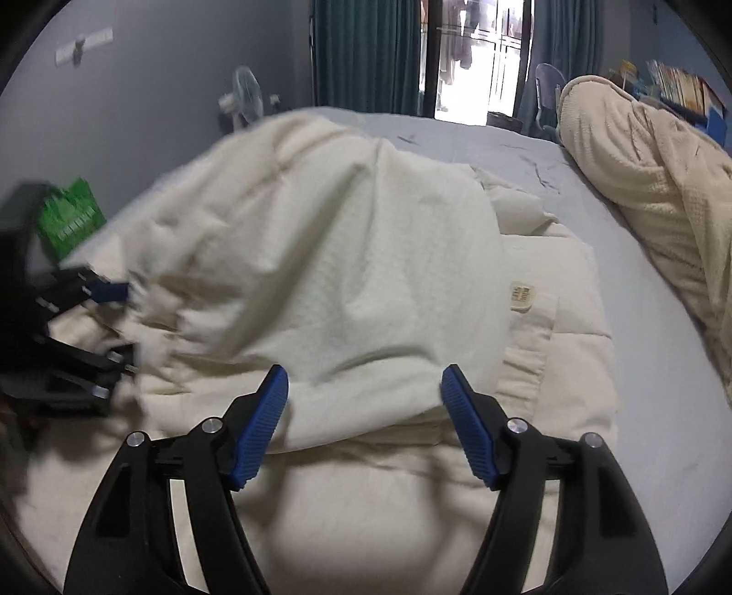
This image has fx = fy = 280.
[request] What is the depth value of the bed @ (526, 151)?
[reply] 62.7 cm.
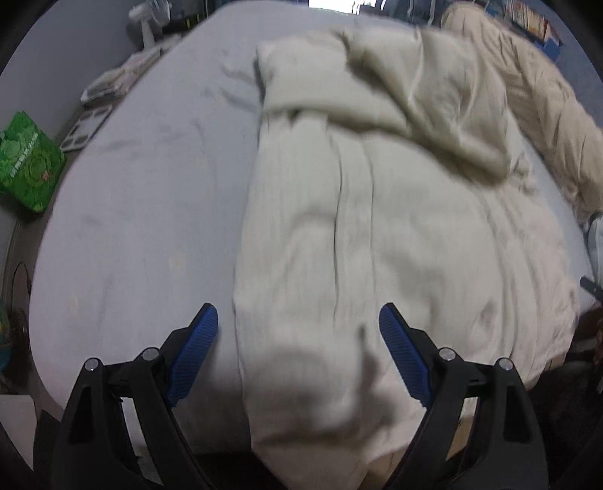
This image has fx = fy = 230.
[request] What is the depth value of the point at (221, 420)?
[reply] 11.6 cm.
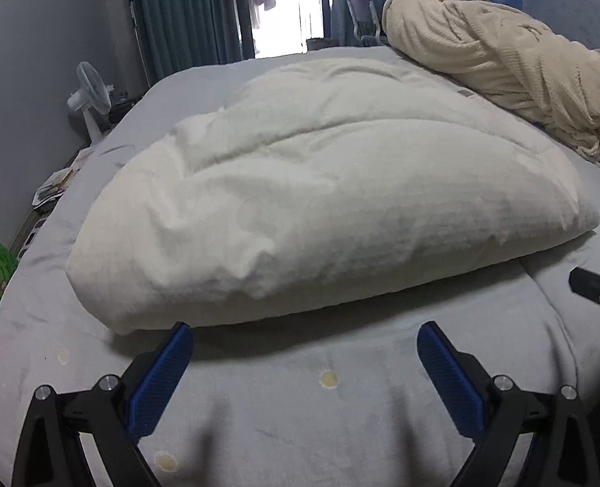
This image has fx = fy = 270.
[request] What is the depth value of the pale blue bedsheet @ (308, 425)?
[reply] 13.3 cm.
